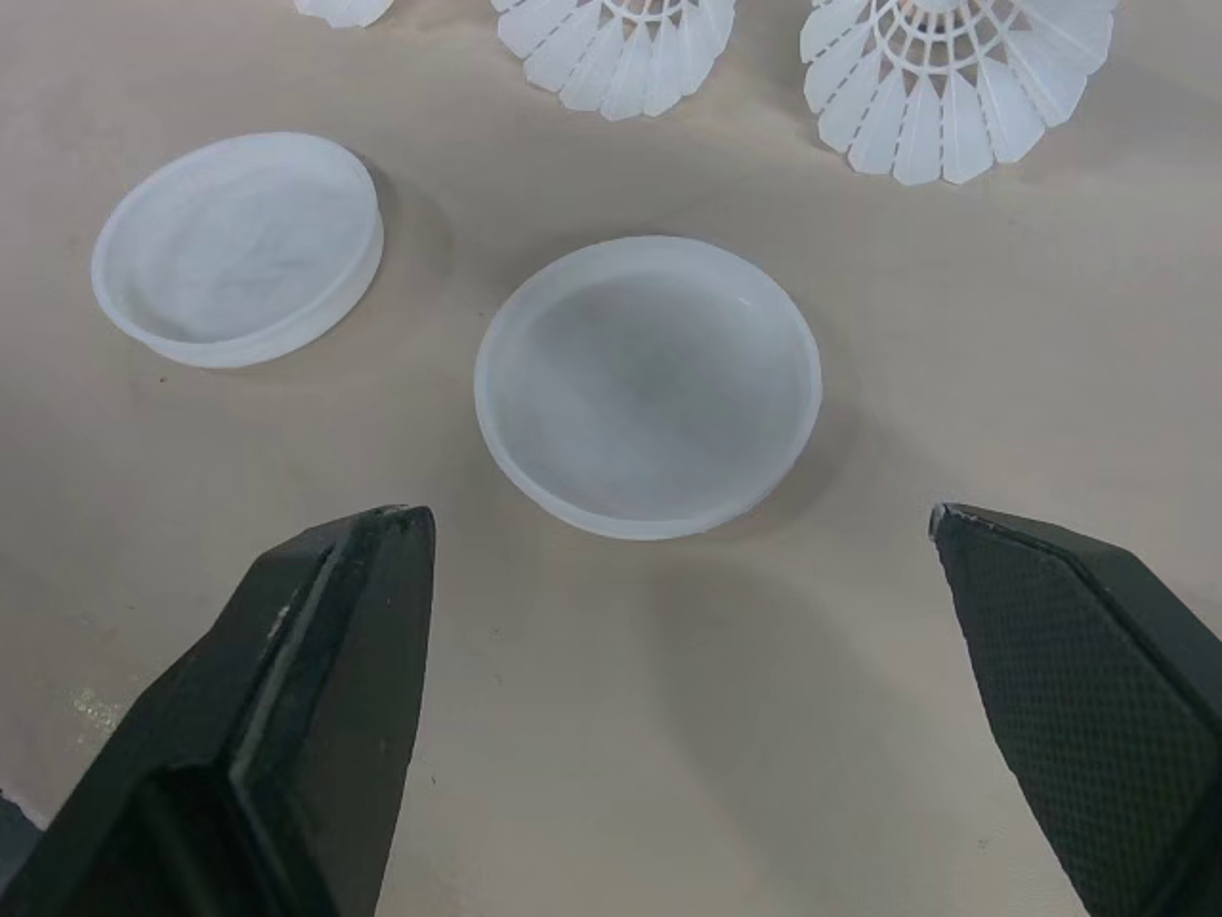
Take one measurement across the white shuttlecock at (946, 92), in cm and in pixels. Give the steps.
True size ≈ 5.7 cm
Edge pixels: (806, 92), (1081, 92)
Apparent size = 1081 - 806 = 275 px
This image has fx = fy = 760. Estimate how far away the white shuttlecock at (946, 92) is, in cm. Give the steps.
Distance = focal length · true size / apparent size = 760 · 5.7 / 275 = 15.8 cm
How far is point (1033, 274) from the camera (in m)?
0.147
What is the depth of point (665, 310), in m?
0.146
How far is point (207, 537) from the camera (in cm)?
13.7
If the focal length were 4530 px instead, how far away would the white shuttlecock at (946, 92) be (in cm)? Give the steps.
Distance = focal length · true size / apparent size = 4530 · 5.7 / 275 = 93.9 cm
